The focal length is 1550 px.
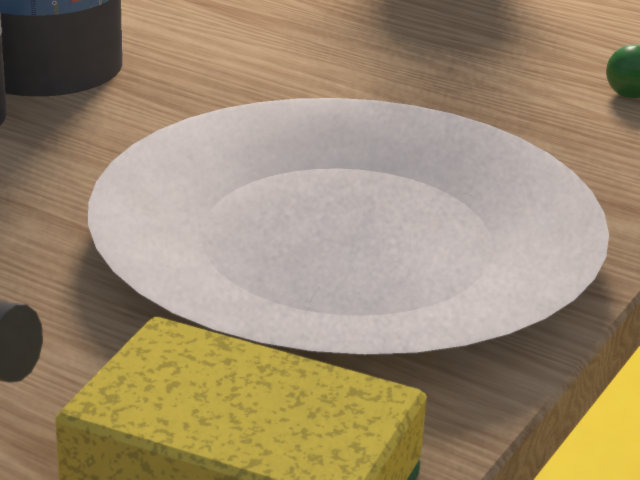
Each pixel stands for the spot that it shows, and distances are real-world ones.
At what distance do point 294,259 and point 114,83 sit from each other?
185 millimetres

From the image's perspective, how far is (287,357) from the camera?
1.587 ft

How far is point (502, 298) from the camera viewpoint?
559mm

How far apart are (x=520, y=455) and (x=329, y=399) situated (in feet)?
0.263

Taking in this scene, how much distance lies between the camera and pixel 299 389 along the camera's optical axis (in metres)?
0.469

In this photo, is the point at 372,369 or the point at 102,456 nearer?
the point at 102,456

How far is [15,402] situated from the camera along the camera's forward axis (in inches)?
20.13

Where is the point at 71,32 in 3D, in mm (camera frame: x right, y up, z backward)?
(-113, 94, -705)

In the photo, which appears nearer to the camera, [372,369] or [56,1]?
[372,369]

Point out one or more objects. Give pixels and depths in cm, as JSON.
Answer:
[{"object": "plate", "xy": [348, 225], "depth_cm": 61.5}]

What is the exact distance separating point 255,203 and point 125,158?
0.056m

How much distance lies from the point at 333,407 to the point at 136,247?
14.2 cm

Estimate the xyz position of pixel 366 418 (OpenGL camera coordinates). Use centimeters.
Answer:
(1.4, -5.3, -45.8)

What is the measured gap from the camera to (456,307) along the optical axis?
55.7cm

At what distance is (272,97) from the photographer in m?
0.725

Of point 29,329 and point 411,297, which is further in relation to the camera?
point 411,297

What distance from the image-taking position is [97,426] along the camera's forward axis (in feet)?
1.477

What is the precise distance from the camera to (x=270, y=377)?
1.556 feet
